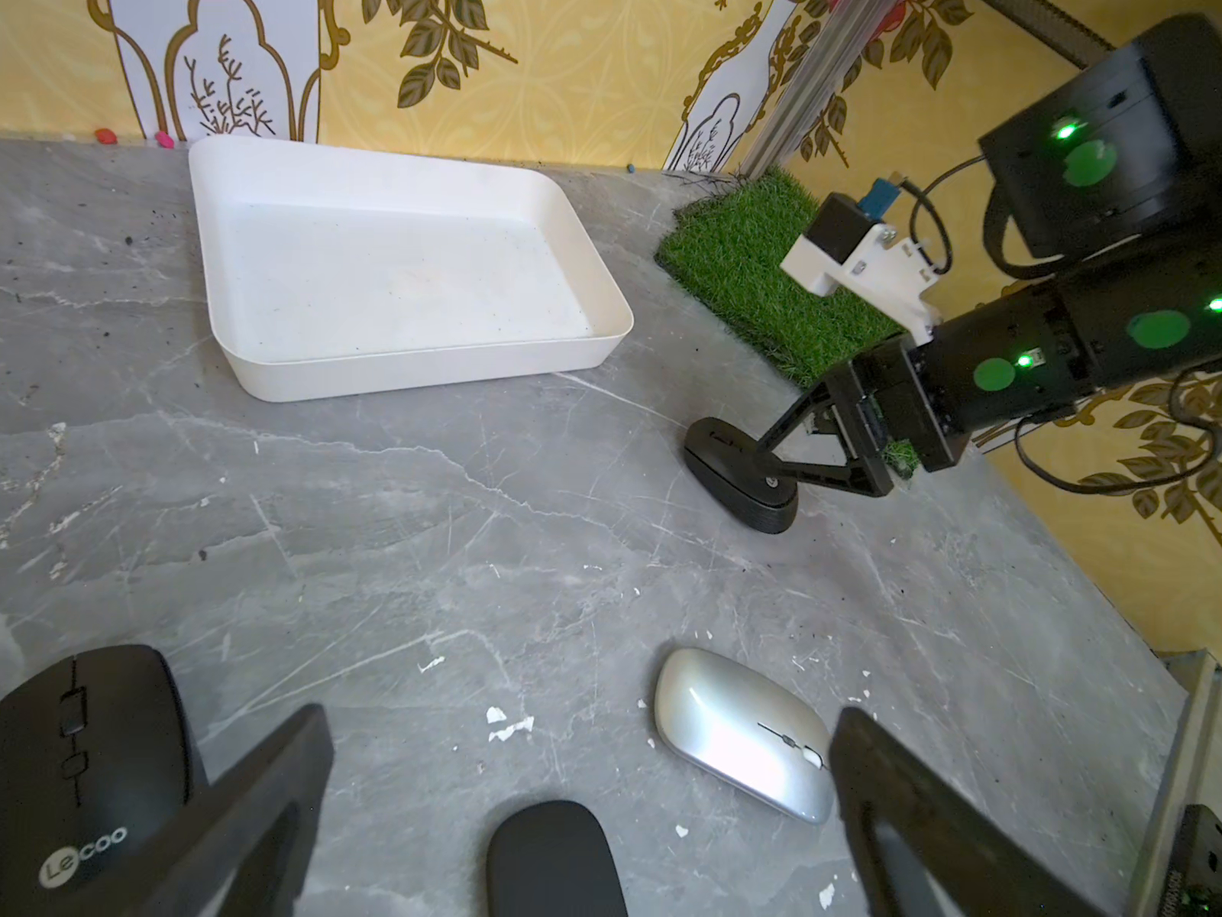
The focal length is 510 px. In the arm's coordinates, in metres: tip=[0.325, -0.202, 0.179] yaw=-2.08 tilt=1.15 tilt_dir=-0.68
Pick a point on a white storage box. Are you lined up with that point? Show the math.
White storage box: at (393, 272)
Going straight down, the gripper lands at: (430, 809)
Error right in the image ≈ -0.082 m
Error up in the image ≈ 0.322 m
Image right, in the arm's axes = (cos(yaw), sin(yaw)) = (cos(-2.08), sin(-2.08)) = (-0.487, -0.873)
Image up, in the arm's axes = (-sin(yaw), cos(yaw)) = (0.873, -0.487)
Move = error right * image right + error up * image up = -0.082 * (-0.487, -0.873) + 0.322 * (0.873, -0.487) = (0.321, -0.085) m
New position = tip + move = (0.325, -0.202) + (0.321, -0.085) = (0.646, -0.287) m
Distance to move = sqrt(0.321^2 + (-0.085)^2) = 0.332 m
Lined up (within 0.02 m)? 0.332 >= 0.02, so no
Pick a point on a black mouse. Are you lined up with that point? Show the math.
Black mouse: at (88, 766)
Going straight down, the gripper lands at: (430, 809)
Error right in the image ≈ -0.121 m
Error up in the image ≈ 0.007 m
Image right, in the arm's axes = (cos(yaw), sin(yaw)) = (cos(-2.08), sin(-2.08)) = (-0.487, -0.873)
Image up, in the arm's axes = (-sin(yaw), cos(yaw)) = (0.873, -0.487)
Move = error right * image right + error up * image up = -0.121 * (-0.487, -0.873) + 0.007 * (0.873, -0.487) = (0.065, 0.102) m
New position = tip + move = (0.325, -0.202) + (0.065, 0.102) = (0.390, -0.100) m
Distance to move = sqrt(0.065^2 + 0.102^2) = 0.121 m
Lined up (within 0.02 m)? 0.121 >= 0.02, so no
